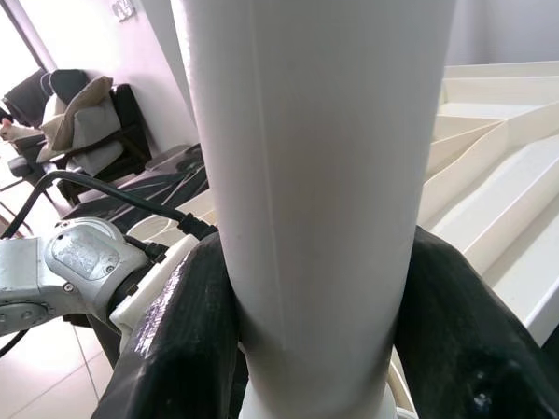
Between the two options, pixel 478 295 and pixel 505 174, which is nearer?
pixel 478 295

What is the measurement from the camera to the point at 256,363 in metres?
0.08

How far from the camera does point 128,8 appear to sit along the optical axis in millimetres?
1389

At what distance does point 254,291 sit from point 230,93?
0.107ft

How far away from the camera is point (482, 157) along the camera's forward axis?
376 millimetres

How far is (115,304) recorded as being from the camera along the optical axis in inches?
8.82

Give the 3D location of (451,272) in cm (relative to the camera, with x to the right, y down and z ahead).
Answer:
(2.9, 1.1, 6.5)

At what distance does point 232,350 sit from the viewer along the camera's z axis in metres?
0.07

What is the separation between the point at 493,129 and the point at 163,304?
1.361 ft

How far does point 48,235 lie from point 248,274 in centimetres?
23.9

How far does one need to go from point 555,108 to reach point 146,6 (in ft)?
4.46

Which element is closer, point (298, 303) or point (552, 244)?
point (298, 303)

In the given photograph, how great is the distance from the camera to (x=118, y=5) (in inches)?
55.37

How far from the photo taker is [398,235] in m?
0.06

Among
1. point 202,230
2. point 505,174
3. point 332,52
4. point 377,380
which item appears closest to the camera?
point 332,52

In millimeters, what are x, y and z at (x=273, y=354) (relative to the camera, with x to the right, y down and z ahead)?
(-1, 27, 71)

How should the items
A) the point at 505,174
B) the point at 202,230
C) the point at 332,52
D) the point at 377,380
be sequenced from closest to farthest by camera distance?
the point at 332,52, the point at 377,380, the point at 202,230, the point at 505,174

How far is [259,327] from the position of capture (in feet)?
0.23

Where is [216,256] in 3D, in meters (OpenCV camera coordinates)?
(-0.012, 0.009, 0.073)

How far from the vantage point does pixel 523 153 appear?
38.0 cm

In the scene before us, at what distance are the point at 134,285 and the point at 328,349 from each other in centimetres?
18.2

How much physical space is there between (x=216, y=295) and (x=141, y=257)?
0.630 feet

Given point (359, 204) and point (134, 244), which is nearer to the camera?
point (359, 204)
